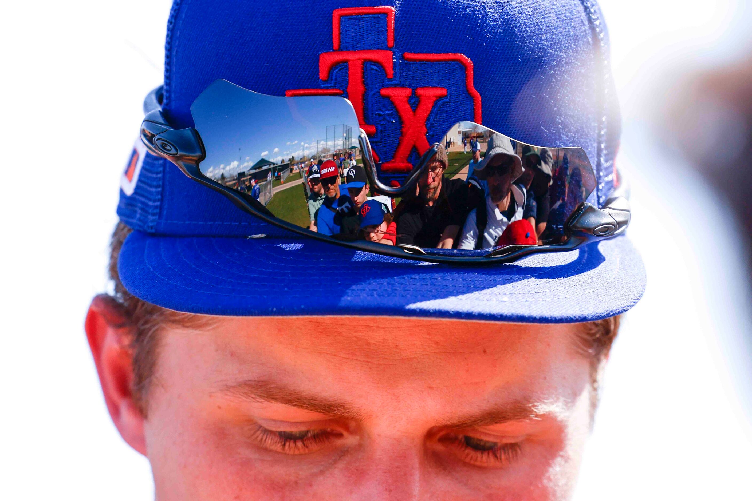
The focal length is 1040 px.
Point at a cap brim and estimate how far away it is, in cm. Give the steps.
Position in the image: (374, 280)
Endpoints: (118, 269), (641, 287)
Size in the image = √((641 − 118)² + (287 − 269)²) = 523 px
True size ≈ 16.5 cm
Distance from the camera = focal length × true size ÷ size in the image = 1040 × 16.5 ÷ 523 = 32.8 cm
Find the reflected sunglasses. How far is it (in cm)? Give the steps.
Position in the image: (302, 155)
Endpoints: (141, 132), (626, 226)
Size in the image = √((626 − 141)² + (226 − 132)²) = 494 px
True size ≈ 15.8 cm
Distance from the camera = focal length × true size ÷ size in the image = 1040 × 15.8 ÷ 494 = 33.3 cm
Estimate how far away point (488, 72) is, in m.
0.34
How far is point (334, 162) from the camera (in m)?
0.33
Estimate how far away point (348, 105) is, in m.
0.32
